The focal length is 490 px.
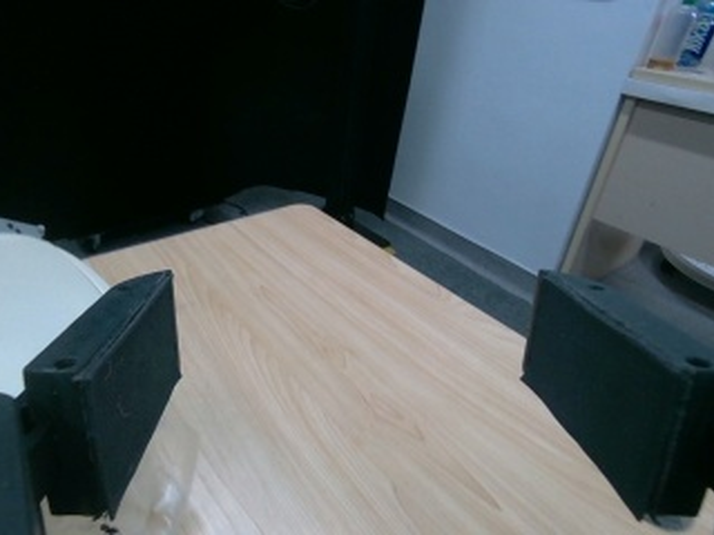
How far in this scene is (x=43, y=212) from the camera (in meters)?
1.392

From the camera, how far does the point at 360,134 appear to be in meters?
1.674

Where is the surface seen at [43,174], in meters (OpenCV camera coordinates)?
(-0.919, -0.272, 1.337)

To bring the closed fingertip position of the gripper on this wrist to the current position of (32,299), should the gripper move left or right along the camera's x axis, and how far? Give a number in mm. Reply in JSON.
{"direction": "left", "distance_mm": 158}

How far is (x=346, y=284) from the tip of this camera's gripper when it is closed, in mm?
463

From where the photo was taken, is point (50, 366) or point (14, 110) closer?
point (50, 366)

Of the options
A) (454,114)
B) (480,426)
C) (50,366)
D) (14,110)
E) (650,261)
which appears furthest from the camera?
(650,261)

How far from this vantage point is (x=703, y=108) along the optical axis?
1215 mm

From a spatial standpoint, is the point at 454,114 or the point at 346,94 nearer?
the point at 346,94

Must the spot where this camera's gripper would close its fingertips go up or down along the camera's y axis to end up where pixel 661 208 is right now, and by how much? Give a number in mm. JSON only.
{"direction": "up", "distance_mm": 165}

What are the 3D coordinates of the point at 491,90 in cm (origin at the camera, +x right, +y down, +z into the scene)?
(43.1, -57.3, 160.7)

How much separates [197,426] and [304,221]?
1.245 feet

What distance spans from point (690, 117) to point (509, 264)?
669 millimetres

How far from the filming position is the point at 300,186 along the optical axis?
1967mm

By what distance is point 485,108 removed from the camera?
64.67 inches

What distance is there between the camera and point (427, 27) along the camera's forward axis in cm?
170.8

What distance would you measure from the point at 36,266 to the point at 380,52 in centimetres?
146.7

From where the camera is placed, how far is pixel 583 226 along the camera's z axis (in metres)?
1.538

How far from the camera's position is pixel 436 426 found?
41.0 centimetres

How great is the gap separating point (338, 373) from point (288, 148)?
1522 millimetres

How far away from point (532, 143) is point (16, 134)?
1.508 meters

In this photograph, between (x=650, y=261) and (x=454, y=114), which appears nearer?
(x=454, y=114)

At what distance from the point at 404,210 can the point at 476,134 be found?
18.36 inches

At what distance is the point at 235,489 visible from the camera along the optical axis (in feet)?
1.114

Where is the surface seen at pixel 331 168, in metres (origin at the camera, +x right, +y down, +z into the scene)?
(-0.098, -0.366, 1.786)

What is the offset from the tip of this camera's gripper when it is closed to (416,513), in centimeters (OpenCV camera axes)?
(4.2, 16.6, 22.9)

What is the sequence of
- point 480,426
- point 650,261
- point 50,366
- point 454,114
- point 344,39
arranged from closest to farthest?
1. point 50,366
2. point 480,426
3. point 344,39
4. point 454,114
5. point 650,261
